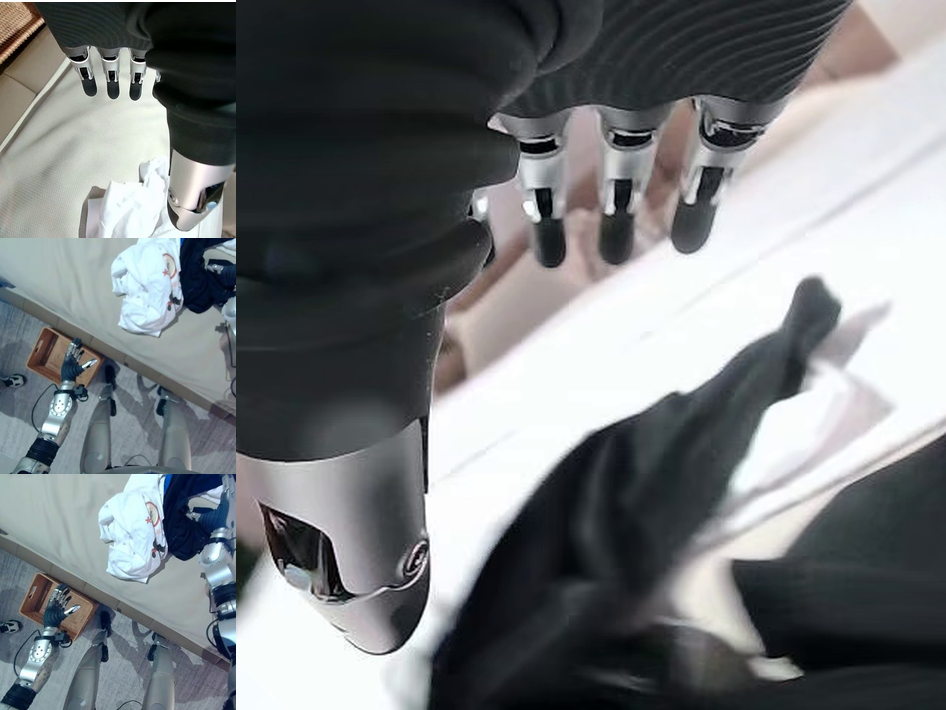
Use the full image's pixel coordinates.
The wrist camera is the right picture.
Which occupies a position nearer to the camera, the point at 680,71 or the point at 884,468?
the point at 680,71

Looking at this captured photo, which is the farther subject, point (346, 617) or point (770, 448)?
point (770, 448)

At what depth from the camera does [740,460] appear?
0.286 metres

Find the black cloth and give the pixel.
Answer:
[688,489]

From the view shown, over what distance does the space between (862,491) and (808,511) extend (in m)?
0.026

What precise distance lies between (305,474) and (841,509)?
0.239m

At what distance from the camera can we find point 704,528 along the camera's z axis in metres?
0.266

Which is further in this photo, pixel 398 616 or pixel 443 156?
pixel 398 616

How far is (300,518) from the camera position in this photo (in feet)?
0.212

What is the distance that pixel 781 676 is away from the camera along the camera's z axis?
0.611 feet

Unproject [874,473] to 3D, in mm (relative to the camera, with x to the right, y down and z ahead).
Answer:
(138, 58, 239)

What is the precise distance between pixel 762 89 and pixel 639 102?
25 millimetres

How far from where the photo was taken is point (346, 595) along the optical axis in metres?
0.074

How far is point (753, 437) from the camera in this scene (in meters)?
0.295

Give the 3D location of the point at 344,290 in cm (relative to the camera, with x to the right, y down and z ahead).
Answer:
(-2.7, -0.7, 4.9)

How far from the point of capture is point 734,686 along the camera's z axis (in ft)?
0.631

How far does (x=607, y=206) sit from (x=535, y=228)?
0.027m

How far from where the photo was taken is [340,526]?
0.067 meters
